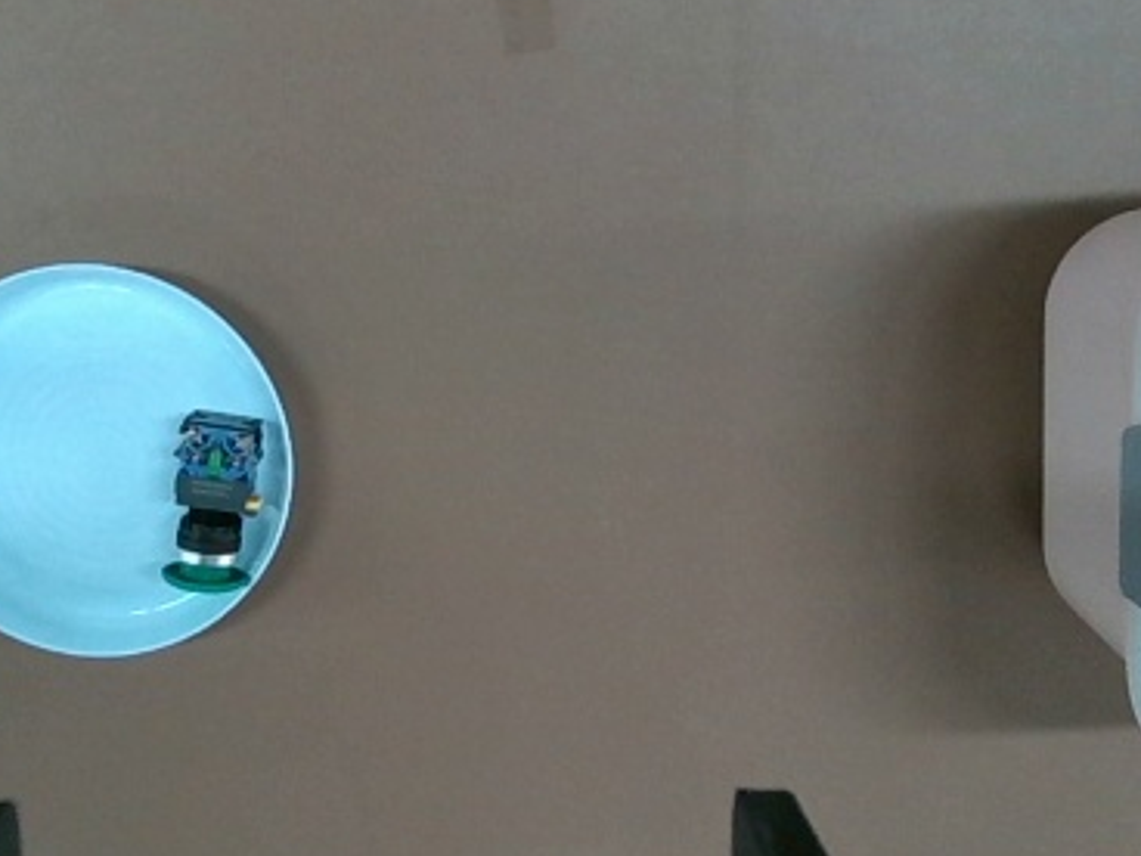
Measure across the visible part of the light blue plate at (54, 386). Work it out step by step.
Actual span ≈ 18.3 cm
Edges: (6, 630), (177, 289)
Apparent span = √((177 - 6)² + (630 - 289)²) = 381 px
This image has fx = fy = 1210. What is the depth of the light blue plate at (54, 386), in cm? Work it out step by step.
Depth = focal length · actual span / apparent span = 1210 · 18.3 / 381 = 58.1 cm
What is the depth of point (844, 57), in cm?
53.0
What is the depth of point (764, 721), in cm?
58.2
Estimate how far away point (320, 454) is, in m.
0.563
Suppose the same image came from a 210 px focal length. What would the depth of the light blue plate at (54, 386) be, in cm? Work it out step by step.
Depth = focal length · actual span / apparent span = 210 · 18.3 / 381 = 10.1 cm
